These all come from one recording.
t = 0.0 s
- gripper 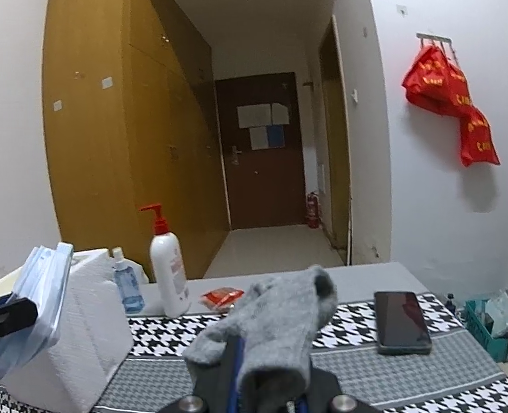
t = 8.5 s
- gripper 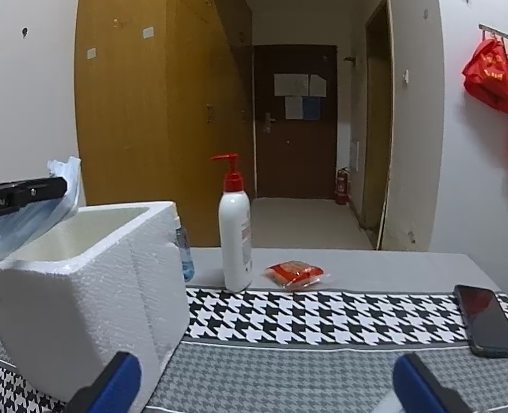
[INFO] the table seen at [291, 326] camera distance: 0.4 m.
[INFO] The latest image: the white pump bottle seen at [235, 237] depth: 0.4 m.
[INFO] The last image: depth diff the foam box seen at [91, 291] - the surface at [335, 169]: -3.7 m.
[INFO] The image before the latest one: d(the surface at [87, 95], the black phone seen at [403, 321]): 1.8 m.
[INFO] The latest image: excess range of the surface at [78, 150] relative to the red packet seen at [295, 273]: 1.1 m.
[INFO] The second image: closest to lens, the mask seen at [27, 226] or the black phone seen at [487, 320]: The mask.
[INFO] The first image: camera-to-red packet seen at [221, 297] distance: 0.5 m.
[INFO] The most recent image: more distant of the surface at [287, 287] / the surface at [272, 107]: The surface at [272, 107].
